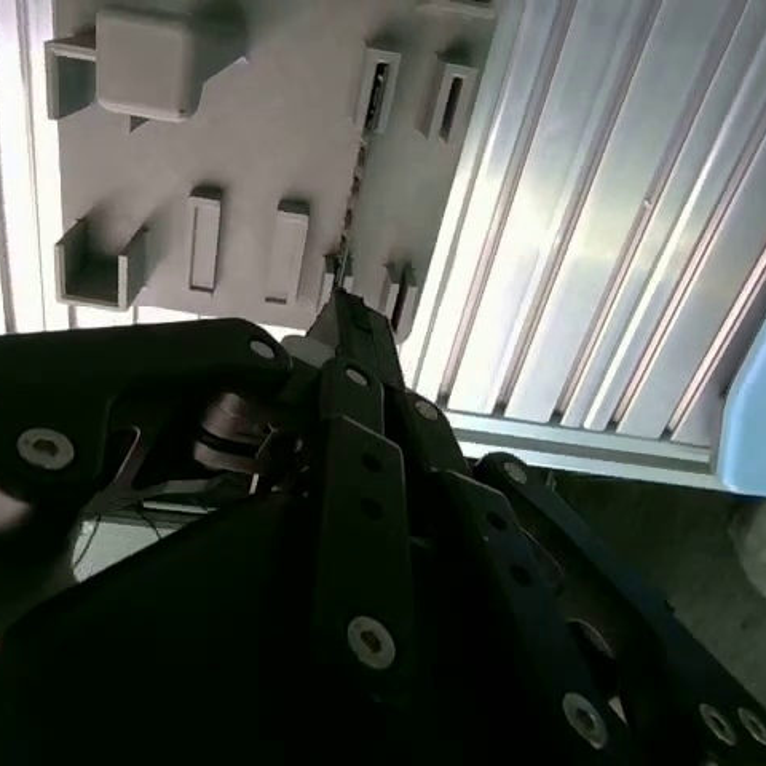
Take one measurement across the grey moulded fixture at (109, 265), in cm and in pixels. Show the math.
True span ≈ 4.4 cm
Edges: (56, 259), (143, 270)
Span in the image = √((143 − 56)² + (270 − 259)²) = 88 px
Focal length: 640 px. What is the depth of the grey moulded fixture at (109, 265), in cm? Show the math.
Depth = focal length × true span / span in the image = 640 × 4.4 / 88 = 32.0 cm
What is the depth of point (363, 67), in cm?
30.4
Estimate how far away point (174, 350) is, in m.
0.104
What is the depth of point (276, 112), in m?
0.318
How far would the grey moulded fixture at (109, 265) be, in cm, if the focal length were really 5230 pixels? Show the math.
Depth = focal length × true span / span in the image = 5230 × 4.4 / 88 = 261.5 cm
